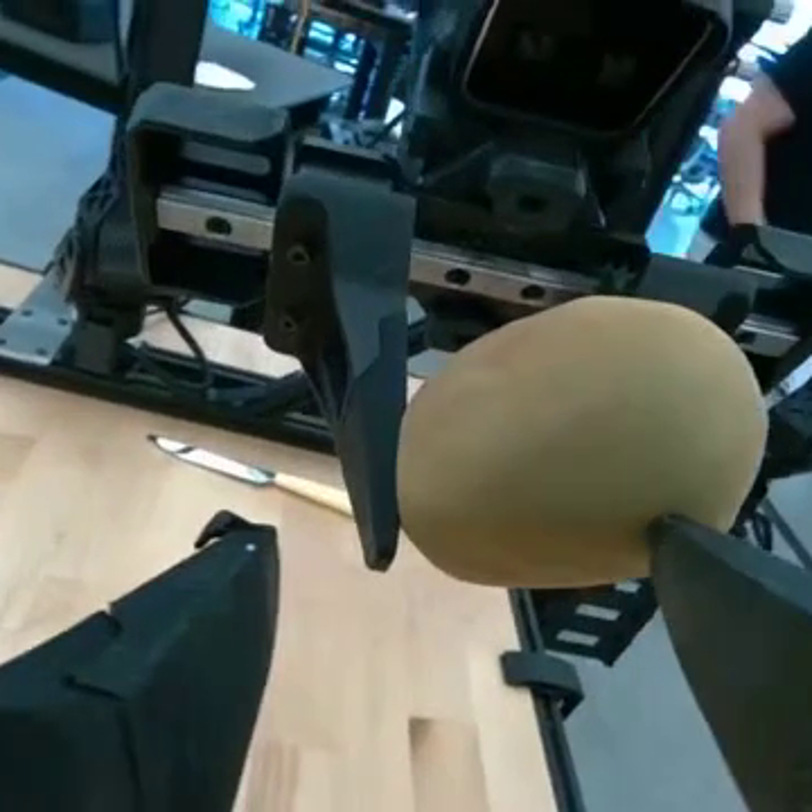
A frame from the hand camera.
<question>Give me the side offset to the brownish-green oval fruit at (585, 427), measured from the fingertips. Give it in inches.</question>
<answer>right 0.6 in</answer>
